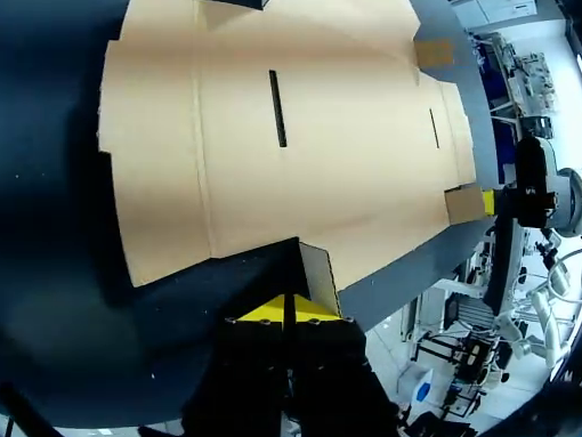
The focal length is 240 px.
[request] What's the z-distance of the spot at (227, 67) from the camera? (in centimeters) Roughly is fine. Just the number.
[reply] 10
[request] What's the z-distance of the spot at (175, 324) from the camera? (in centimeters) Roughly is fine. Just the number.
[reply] 10
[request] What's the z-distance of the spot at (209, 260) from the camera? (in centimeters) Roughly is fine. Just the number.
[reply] 10
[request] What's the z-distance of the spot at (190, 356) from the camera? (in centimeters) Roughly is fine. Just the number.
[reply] 10
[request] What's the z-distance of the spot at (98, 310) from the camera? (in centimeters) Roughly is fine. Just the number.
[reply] 8
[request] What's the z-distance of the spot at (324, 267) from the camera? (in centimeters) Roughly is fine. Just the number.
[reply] 11
